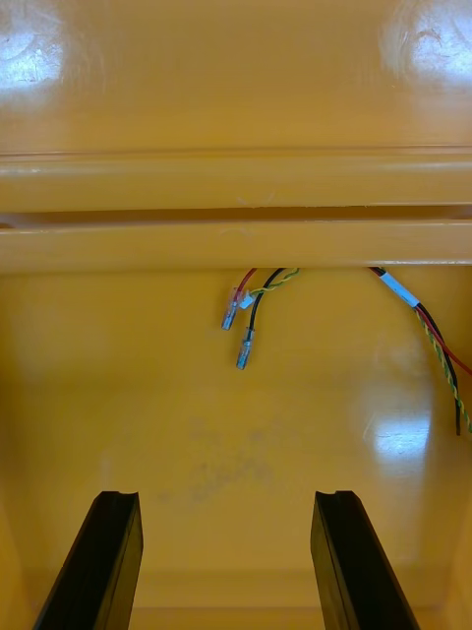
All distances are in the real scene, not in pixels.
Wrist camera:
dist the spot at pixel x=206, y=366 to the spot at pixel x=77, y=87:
0.146 metres
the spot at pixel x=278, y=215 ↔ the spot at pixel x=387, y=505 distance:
0.219 metres
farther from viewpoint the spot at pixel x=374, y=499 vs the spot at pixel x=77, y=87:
The spot at pixel x=374, y=499
